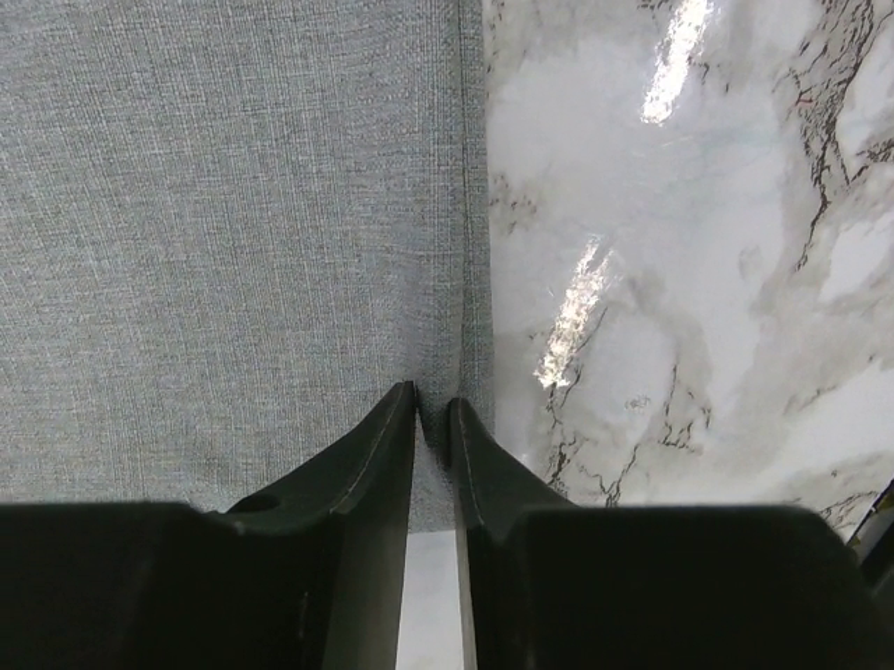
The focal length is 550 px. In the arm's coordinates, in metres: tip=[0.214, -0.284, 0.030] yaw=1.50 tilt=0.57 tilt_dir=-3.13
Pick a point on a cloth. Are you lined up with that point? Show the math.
Cloth: at (243, 205)
Spot straight below the gripper: (430, 395)
Gap right in the image ≈ -0.050 m
Gap up in the image ≈ 0.054 m
Image right, in the arm's axes = (cos(yaw), sin(yaw)) = (cos(1.50), sin(1.50)) = (0.071, 0.997)
Image up, in the arm's axes = (-sin(yaw), cos(yaw)) = (-0.997, 0.071)
Move = gap right · image right + gap up · image up = -0.050 · (0.071, 0.997) + 0.054 · (-0.997, 0.071) = (-0.057, -0.046) m
New position = tip + move = (0.214, -0.284) + (-0.057, -0.046) = (0.157, -0.330) m
Distance to move = √((-0.057)² + (-0.046)²) = 0.073 m
Lined up (within 0.02 m)? 0.073 ≥ 0.02, so no
